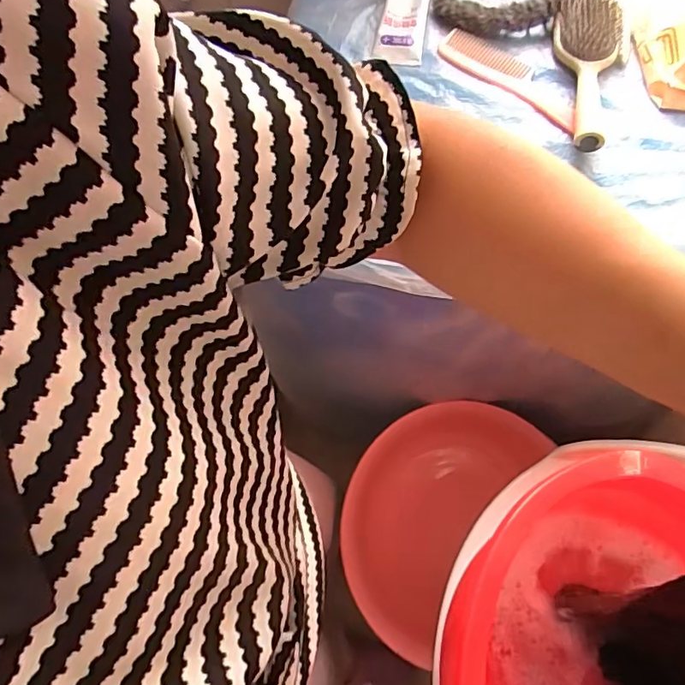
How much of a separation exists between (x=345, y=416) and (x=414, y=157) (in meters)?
0.768

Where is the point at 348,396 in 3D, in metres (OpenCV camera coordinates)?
(0.014, 0.088, 0.895)

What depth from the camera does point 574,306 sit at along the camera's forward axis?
0.209m

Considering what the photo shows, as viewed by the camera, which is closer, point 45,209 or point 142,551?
point 45,209

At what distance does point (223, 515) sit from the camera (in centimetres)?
22.6

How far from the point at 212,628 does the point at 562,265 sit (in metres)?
0.203

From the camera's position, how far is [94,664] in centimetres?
19.0

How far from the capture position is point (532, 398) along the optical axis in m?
0.796

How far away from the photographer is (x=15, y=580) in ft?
0.568

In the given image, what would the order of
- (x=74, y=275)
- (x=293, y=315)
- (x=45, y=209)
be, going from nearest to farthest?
(x=45, y=209), (x=74, y=275), (x=293, y=315)

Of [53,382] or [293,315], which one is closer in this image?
[53,382]

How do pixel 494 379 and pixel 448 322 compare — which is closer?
pixel 448 322

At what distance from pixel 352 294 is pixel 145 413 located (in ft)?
1.350

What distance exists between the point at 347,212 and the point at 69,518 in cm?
14.0

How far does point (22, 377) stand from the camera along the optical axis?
163mm

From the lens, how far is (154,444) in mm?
191

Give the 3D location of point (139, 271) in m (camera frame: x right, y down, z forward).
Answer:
(-0.068, -0.025, 0.189)

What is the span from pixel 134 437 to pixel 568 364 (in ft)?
1.900

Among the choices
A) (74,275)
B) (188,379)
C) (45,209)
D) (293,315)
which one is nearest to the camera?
(45,209)

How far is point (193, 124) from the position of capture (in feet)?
0.557

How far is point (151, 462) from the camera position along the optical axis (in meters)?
0.190

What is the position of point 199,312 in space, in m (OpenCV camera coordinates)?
(-0.054, -0.012, 0.211)

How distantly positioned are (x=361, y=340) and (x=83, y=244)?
54.7 cm
